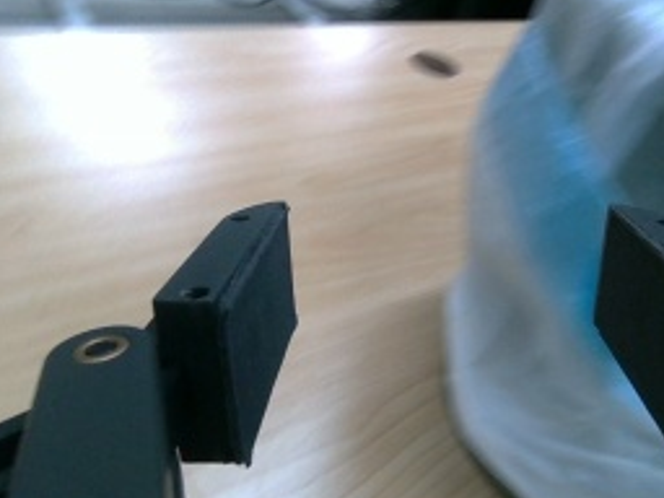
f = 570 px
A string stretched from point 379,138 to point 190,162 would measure 15 cm.
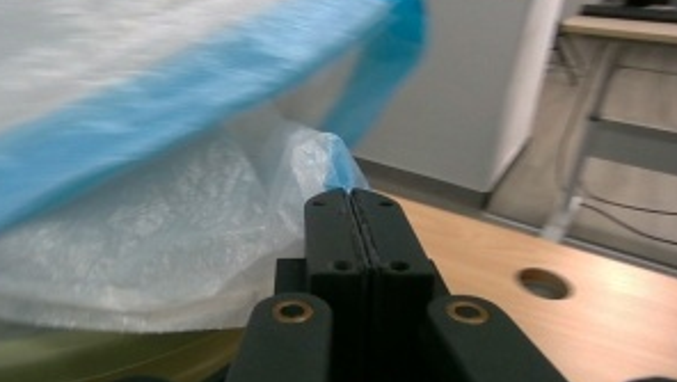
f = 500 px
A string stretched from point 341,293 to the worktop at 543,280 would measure 46 cm.
